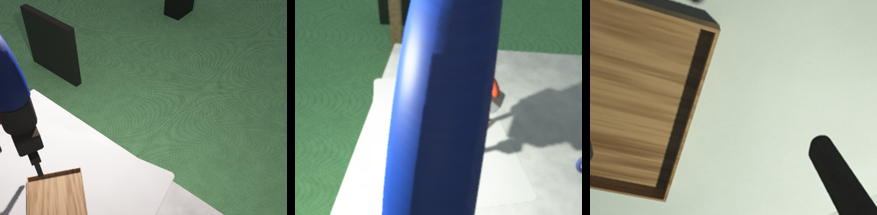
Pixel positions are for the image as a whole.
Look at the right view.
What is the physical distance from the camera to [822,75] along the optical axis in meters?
0.185

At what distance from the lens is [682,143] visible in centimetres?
18.6

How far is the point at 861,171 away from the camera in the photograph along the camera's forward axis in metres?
0.232

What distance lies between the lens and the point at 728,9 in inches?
6.15

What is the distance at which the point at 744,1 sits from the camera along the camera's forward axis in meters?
0.155

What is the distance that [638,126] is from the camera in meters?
0.187

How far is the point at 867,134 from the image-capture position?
0.699ft

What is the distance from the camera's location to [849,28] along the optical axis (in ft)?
0.557

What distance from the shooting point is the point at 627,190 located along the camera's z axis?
206mm
